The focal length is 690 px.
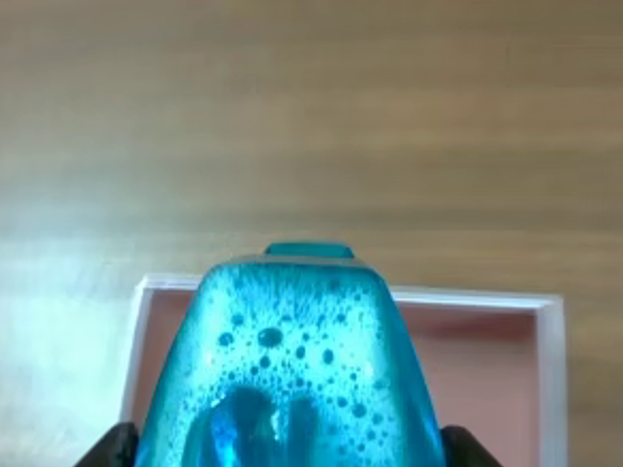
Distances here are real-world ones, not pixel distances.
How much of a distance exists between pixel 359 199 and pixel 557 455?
0.190 meters

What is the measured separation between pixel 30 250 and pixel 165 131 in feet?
0.397

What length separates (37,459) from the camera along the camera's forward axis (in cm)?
41.5

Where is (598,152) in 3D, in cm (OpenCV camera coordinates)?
(16.9, -4.8, 40.9)

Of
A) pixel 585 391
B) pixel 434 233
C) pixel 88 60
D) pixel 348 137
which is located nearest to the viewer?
pixel 585 391

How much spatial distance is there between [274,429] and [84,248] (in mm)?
407

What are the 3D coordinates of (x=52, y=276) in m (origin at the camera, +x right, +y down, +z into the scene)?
(-0.171, 0.028, 0.454)

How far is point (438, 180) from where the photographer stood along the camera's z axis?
1.388ft

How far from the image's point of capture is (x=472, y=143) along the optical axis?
16.77 inches

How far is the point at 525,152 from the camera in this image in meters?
0.418

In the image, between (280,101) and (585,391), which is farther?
(280,101)

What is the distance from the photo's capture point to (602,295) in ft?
1.257

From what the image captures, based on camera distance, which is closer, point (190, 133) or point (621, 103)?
point (621, 103)

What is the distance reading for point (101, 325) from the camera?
17.15 inches

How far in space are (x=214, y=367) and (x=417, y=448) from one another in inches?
0.96

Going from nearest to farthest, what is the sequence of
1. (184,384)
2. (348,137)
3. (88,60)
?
(184,384), (348,137), (88,60)

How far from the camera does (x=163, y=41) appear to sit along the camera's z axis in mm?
498

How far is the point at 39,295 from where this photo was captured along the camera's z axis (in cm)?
45.1

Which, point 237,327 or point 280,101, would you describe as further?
point 280,101

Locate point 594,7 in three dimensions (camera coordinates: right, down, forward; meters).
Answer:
(0.181, -0.146, 0.440)

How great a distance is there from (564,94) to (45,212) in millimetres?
348

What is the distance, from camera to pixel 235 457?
0.074 m

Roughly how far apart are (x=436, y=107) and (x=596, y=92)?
96 mm
